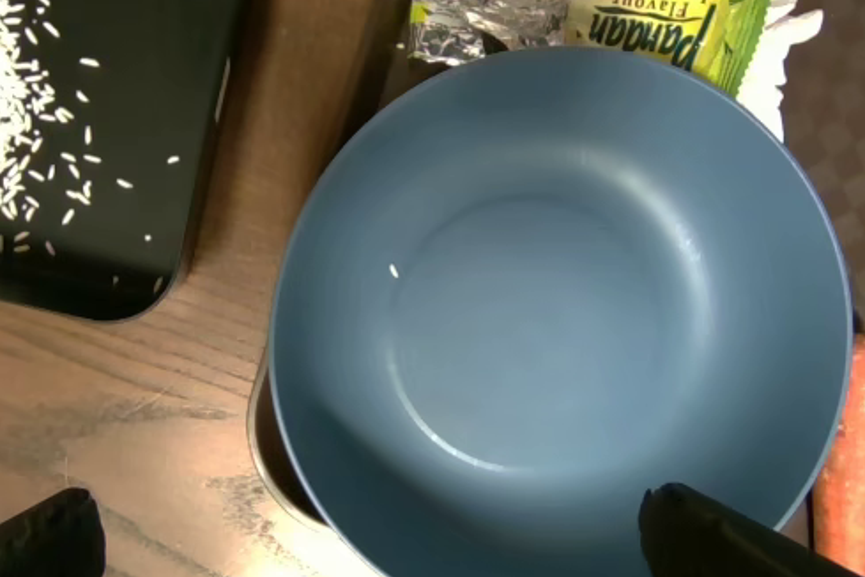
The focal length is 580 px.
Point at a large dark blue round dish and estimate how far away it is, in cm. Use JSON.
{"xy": [563, 323], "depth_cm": 24.2}
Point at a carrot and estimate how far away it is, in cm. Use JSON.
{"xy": [853, 484], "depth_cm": 23.1}
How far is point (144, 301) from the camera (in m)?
0.231
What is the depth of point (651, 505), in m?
0.092
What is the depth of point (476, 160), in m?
0.230
